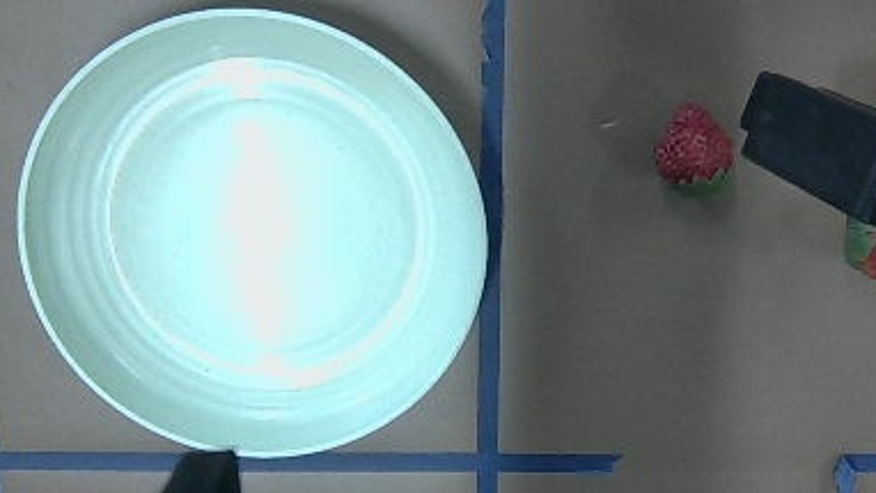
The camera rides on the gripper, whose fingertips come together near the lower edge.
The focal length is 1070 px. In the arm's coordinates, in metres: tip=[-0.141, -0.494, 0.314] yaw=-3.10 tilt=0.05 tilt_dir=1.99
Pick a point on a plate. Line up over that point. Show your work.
Plate: at (253, 218)
Where the gripper would land: (512, 123)
Gap right in the image: about -0.114 m
Gap up in the image: about -0.038 m
Image right, in the arm's axes = (cos(yaw), sin(yaw)) = (cos(-3.10), sin(-3.10)) = (-0.999, -0.042)
Image up, in the arm's axes = (-sin(yaw), cos(yaw)) = (0.042, -0.999)
Move = gap right * image right + gap up * image up = -0.114 * (-0.999, -0.042) + (-0.038) * (0.042, -0.999) = (0.112, 0.043) m
Target = tip + move = (-0.141, -0.494) + (0.112, 0.043) = (-0.029, -0.451) m
Length of the move = sqrt(0.112^2 + 0.043^2) = 0.120 m
Lined up before moving (within 0.02 m)? 0.120 >= 0.02, so no
